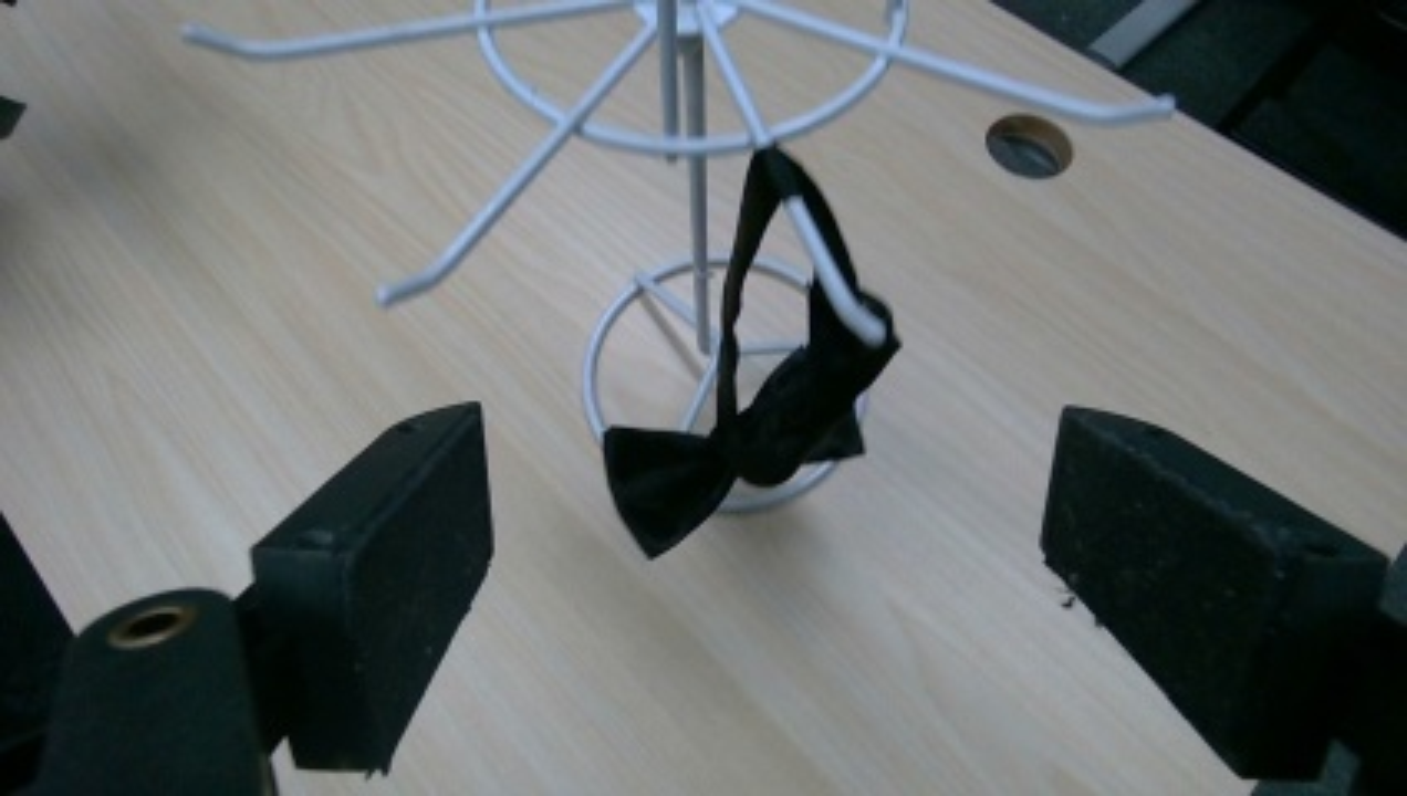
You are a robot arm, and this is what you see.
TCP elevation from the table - 21.2 cm
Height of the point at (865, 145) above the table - 0.0 cm
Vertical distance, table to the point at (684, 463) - 9.9 cm
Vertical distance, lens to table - 31.8 cm
